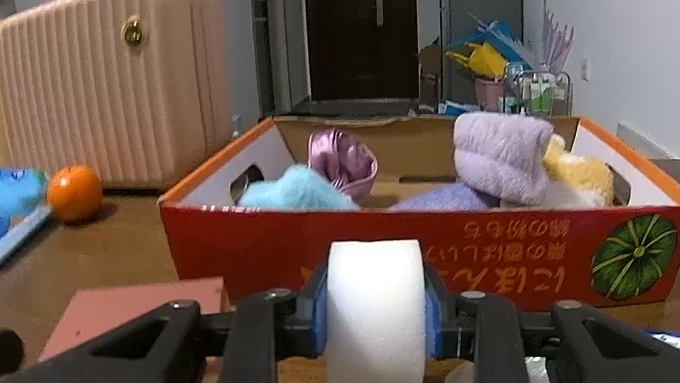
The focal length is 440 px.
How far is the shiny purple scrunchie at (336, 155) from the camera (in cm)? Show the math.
Real size: about 6.9 cm
Opposite edges: (311, 135), (373, 184)
Apparent size = sqrt((373 - 311)^2 + (184 - 135)^2) = 79 px
Distance = focal length * real size / apparent size = 440 * 6.9 / 79 = 38.4 cm
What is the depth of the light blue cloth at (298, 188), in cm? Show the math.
Real size: about 2.5 cm
Opposite edges: (298, 210), (299, 165)
Apparent size = sqrt((299 - 298)^2 + (210 - 165)^2) = 45 px
Distance = focal length * real size / apparent size = 440 * 2.5 / 45 = 24.4 cm
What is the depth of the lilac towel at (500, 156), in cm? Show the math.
Real size: about 5.4 cm
Opposite edges: (497, 197), (504, 114)
Apparent size = sqrt((504 - 497)^2 + (197 - 114)^2) = 83 px
Distance = focal length * real size / apparent size = 440 * 5.4 / 83 = 28.6 cm
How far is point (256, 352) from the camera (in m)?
0.072
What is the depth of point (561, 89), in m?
1.838
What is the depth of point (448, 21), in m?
2.833
